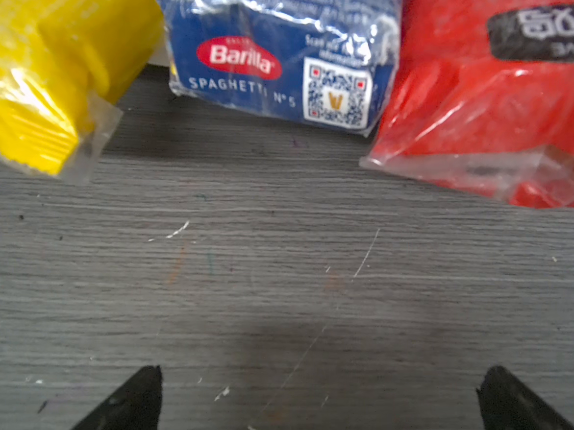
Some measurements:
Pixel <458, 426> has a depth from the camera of 12 centimeters.
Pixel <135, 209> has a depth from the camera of 18 centimeters.
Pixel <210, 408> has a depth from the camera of 13 centimeters.
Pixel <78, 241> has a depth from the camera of 17 centimeters.
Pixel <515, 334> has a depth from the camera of 14 centimeters.
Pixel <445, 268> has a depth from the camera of 15 centimeters.
